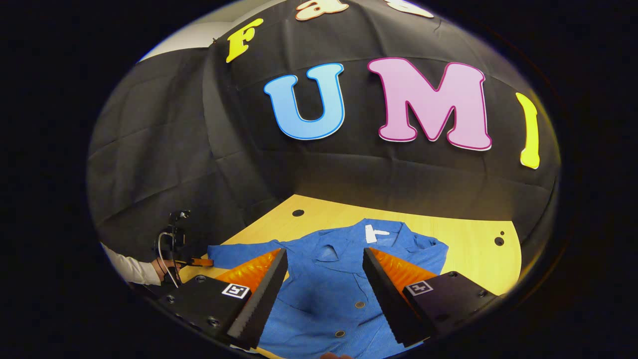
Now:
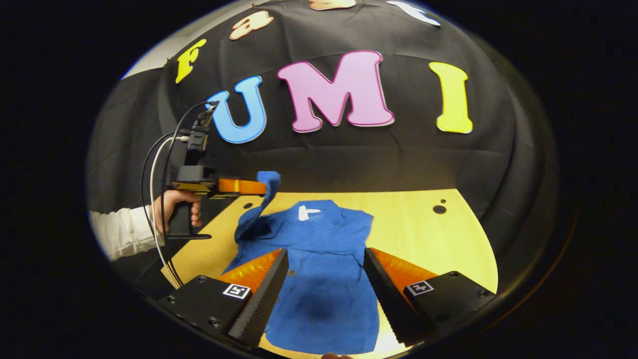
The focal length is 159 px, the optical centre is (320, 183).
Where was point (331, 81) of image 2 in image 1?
[435, 88]
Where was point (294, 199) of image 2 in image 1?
[357, 215]
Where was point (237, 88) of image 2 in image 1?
[310, 73]
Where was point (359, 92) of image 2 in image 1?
[464, 109]
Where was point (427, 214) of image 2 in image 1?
[490, 246]
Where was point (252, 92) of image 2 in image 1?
[331, 81]
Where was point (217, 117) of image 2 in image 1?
[277, 105]
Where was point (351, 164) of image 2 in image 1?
[433, 185]
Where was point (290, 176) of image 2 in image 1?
[357, 187]
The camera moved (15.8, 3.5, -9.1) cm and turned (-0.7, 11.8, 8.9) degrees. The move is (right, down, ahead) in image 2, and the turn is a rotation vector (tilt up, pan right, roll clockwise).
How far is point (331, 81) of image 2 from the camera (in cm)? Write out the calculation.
Match in image 1: (435, 88)
Lens distortion: too large to triangulate
Depth by eye ≈ 40.1 cm
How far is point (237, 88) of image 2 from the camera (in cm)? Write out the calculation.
Match in image 1: (310, 73)
Lens distortion: too large to triangulate
Depth by eye ≈ 48.6 cm
